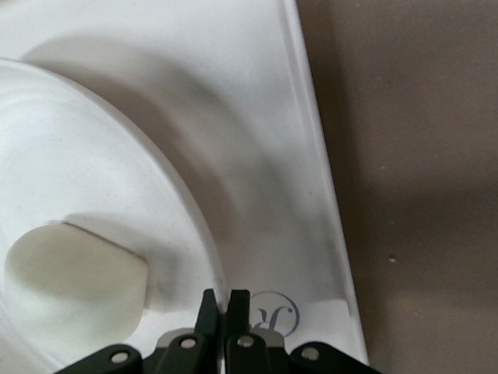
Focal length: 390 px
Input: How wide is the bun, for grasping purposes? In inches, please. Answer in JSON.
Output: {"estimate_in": 2.6}
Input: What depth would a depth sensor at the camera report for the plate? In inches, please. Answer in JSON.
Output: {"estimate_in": 7.6}
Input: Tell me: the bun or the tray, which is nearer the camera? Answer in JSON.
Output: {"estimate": "tray"}
